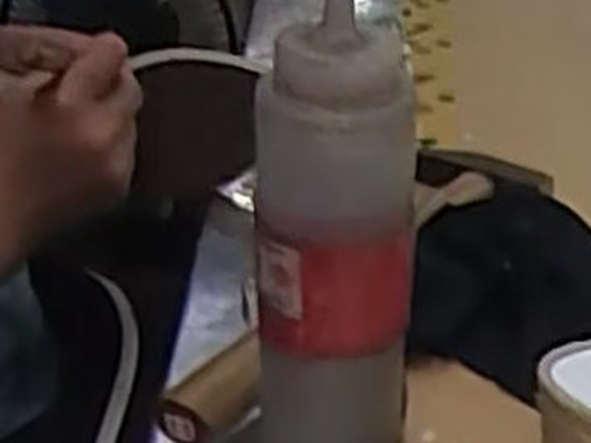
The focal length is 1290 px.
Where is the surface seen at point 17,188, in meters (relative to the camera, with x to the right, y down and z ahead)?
(-0.138, -0.016, 0.651)

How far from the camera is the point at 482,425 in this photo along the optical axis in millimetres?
546

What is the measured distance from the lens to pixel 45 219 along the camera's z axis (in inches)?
25.43

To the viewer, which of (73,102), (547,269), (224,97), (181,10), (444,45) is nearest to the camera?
(547,269)

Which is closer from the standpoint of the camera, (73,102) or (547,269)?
(547,269)

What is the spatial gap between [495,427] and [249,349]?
0.110m

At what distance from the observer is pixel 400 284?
494mm

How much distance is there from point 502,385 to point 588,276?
0.066 metres

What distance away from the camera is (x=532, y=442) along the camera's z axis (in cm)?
53.0

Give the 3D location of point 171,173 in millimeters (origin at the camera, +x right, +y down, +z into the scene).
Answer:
(-77, -30, 815)

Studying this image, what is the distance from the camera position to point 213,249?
71.5 cm

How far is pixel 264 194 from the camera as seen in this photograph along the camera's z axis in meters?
0.462

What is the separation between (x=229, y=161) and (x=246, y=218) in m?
0.036

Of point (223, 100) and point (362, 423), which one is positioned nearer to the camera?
point (362, 423)

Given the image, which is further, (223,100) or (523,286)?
(223,100)

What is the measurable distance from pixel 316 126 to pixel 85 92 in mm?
252

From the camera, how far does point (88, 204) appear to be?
660 millimetres

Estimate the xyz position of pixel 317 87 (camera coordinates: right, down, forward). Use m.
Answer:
(0.008, -0.046, 0.441)

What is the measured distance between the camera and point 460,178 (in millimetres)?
719

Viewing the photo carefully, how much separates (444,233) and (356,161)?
216mm

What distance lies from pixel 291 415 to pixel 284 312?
0.082 m

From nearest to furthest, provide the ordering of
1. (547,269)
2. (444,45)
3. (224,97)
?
(547,269)
(224,97)
(444,45)

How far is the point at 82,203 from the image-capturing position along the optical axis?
65.6 centimetres
